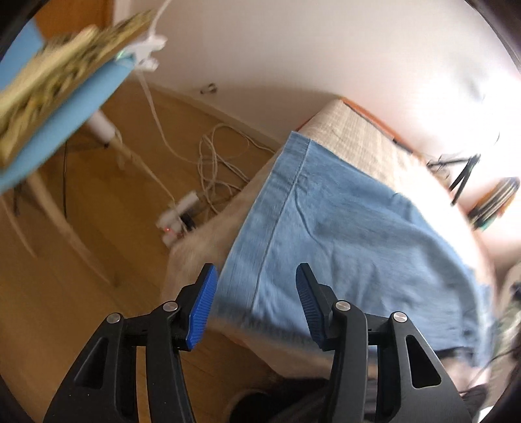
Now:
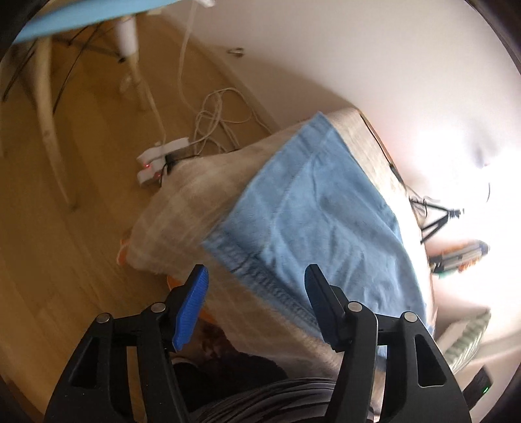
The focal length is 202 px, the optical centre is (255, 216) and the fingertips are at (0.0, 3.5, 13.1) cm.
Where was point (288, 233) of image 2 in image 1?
[280, 280]
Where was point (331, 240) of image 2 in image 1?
[332, 266]
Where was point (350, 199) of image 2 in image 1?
[349, 211]
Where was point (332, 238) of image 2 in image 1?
[333, 264]
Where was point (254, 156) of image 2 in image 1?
[236, 212]
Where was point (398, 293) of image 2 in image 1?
[431, 280]
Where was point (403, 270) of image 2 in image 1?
[432, 254]
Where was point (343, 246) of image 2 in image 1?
[348, 266]
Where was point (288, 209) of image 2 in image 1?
[275, 257]
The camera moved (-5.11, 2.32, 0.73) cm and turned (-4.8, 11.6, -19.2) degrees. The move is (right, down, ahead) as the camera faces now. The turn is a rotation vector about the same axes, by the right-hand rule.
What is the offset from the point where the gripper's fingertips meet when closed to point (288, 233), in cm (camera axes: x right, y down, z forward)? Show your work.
In image 1: (280, 280)
Lens distortion: small
Without the rotation = (280, 280) rotated by (4.8, -11.6, 19.2) degrees = (220, 260)
Shift in x = 220 - 288 = -68 px
Pixels from centre = 220 - 255 = -35 px
Depth = (focal length * move right - pixels from centre * move ahead) / shift = (202 * (-5.11) - (-35) * 0.73) / (-68) = (-1032.22 - (-25.55)) / (-68) = -1006.67 / (-68) = 14.8 cm
Right of the camera = (x - centre x) * depth / focal length = (288 - 255) * 14.8 / 202 = 2.4 cm
Down from the camera = (y - centre y) * depth / focal length = (233 - 216) * 14.8 / 202 = 1.2 cm
Offset = (right, down, depth) - fingertips = (2.4, 1.2, 14.8) - (0.0, 3.5, 13.1) = (2.4, -2.3, 1.7) cm
Between the fingers? no
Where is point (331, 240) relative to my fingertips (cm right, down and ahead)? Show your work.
In image 1: (332, 266)
Lens distortion: small
Without the rotation = (332, 266) rotated by (4.8, -11.6, 19.2) degrees = (271, 261)
Shift in x = 271 - 331 = -60 px
Pixels from centre = 271 - 255 = 16 px
Depth = (focal length * move right - pixels from centre * move ahead) / shift = (202 * (-5.11) - 16 * 0.73) / (-60) = (-1032.22 - 11.68) / (-60) = -1043.9 / (-60) = 17.4 cm
Right of the camera ~ 6.9 cm
Down from the camera ~ 2.2 cm
Offset = (right, down, depth) - fingertips = (6.9, 2.2, 17.4) - (0.0, 3.5, 13.1) = (6.9, -1.3, 4.3) cm
Between the fingers? no
